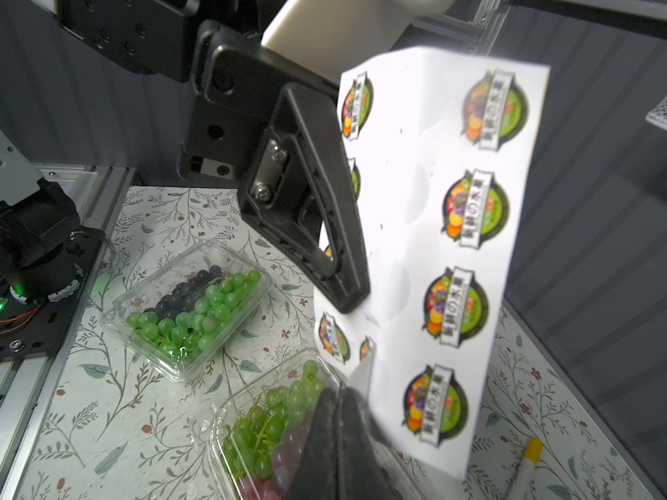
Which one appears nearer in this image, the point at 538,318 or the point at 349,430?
the point at 349,430

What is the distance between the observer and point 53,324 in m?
0.361

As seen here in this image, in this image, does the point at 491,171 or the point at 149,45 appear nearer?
the point at 491,171

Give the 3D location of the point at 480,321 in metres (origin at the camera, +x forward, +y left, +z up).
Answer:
(0.084, -0.045, -0.020)

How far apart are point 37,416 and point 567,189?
0.794 m

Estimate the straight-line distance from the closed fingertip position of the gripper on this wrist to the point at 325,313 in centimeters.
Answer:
3.0

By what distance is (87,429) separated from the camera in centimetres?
30.3

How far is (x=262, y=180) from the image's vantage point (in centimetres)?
12.6

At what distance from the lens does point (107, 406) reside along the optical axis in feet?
1.051

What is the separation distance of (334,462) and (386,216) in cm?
6.2

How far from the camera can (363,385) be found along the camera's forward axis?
8.7 centimetres

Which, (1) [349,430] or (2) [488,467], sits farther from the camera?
(2) [488,467]

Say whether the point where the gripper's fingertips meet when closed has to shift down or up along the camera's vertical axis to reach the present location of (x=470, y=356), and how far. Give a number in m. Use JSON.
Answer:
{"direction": "up", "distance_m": 0.019}

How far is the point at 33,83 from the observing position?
0.488 meters

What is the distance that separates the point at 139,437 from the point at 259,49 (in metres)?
0.373

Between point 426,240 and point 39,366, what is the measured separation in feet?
1.519

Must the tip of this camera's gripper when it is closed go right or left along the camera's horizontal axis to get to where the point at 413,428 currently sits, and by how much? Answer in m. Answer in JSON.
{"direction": "right", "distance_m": 0.021}

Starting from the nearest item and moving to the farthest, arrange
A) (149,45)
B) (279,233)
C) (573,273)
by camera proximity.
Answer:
(279,233) < (149,45) < (573,273)

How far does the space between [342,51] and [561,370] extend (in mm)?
602

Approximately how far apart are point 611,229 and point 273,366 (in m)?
0.554

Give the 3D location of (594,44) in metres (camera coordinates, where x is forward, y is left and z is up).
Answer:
(0.439, -0.425, 0.311)

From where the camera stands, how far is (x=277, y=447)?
0.284 m

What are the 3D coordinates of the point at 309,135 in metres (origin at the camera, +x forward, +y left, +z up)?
(0.099, 0.008, 0.038)

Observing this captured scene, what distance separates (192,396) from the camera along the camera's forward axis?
0.344m

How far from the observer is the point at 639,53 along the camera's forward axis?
15.39 inches

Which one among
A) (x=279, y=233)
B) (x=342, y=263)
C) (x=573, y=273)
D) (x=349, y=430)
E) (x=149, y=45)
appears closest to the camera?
(x=349, y=430)

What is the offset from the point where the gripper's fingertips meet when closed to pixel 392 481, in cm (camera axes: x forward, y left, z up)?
(23.1, -6.6, -20.1)
